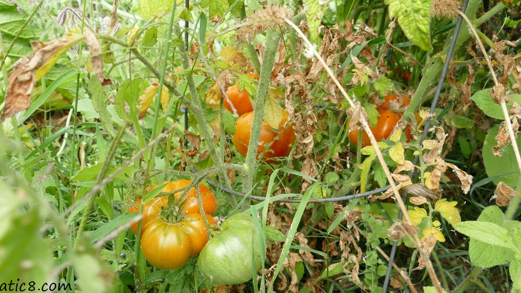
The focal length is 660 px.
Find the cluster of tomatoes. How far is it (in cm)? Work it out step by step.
Location: (191, 234)
Edge pixels: (131, 206), (261, 264)
Apparent span = sqrt((261 - 131)^2 + (264 - 206)^2) = 142 px
Physical span: about 13.1 cm
Distance from the camera = focal length * physical span / apparent span = 660 * 13.1 / 142 = 60.9 cm
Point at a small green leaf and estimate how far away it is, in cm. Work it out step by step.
Location: (486, 233)
Edge pixels: (455, 224), (512, 241)
Apparent span = sqrt((512 - 455)^2 + (241 - 224)^2) = 59 px
Physical span: about 4.6 cm
Distance from the camera = focal length * physical span / apparent span = 660 * 4.6 / 59 = 51.5 cm
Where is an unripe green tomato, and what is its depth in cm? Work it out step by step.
Location: (232, 253)
Edge pixels: (215, 283), (251, 216)
Apparent span = sqrt((251 - 215)^2 + (283 - 216)^2) = 76 px
Physical span: about 6.7 cm
Distance from the camera = focal length * physical span / apparent span = 660 * 6.7 / 76 = 58.2 cm
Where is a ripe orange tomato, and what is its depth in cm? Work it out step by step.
Location: (186, 205)
Edge pixels: (128, 212), (214, 196)
Apparent span = sqrt((214 - 128)^2 + (212 - 196)^2) = 87 px
Physical span: about 8.6 cm
Distance from the camera = focal length * physical span / apparent span = 660 * 8.6 / 87 = 65.2 cm
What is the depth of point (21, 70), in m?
0.436
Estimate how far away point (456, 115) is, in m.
0.784
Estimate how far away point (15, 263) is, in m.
0.310
